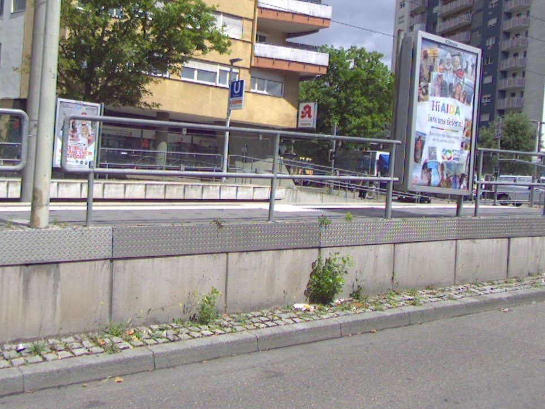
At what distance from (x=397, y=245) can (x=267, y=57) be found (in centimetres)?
2750

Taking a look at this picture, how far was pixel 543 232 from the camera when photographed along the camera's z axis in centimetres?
918

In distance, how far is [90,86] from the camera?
26.8 metres

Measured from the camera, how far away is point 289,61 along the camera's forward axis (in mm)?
33658

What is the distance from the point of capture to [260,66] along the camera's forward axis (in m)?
33.3

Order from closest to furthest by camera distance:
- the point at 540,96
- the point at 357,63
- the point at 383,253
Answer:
the point at 383,253 < the point at 357,63 < the point at 540,96

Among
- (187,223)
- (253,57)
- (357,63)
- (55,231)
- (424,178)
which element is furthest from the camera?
(357,63)

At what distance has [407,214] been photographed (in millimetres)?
7380

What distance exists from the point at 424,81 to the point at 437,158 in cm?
95

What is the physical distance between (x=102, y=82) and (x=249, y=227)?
66.1 feet

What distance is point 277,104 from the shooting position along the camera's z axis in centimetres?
3429

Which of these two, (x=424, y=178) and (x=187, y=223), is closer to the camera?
(x=187, y=223)

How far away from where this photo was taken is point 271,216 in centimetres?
607

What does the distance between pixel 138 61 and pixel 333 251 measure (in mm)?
20020

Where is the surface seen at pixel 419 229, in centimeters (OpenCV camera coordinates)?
(175, 28, 728)

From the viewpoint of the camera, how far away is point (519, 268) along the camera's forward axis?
8845 mm

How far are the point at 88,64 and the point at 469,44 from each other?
2037 centimetres

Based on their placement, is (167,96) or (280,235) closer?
(280,235)

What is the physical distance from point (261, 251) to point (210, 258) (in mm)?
627

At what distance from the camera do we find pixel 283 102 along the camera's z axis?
1365 inches

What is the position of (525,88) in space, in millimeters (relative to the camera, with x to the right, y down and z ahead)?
(34794, -15711, 85013)

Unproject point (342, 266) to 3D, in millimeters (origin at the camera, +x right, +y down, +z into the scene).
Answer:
(744, 648, 6406)

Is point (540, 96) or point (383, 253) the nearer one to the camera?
point (383, 253)
